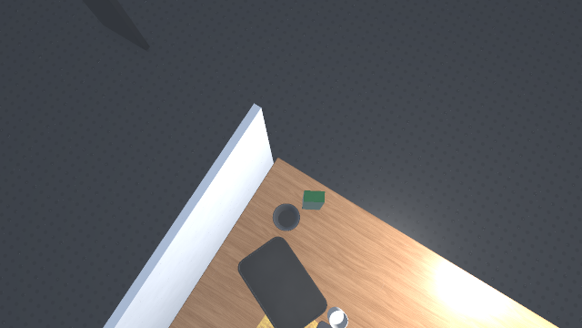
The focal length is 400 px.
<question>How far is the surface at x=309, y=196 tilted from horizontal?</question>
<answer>1 degree</answer>
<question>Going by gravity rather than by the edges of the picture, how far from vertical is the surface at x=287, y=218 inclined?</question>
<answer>90 degrees</answer>
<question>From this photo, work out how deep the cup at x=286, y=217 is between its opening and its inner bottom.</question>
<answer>6cm</answer>
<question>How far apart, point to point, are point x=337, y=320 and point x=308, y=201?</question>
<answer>39cm</answer>
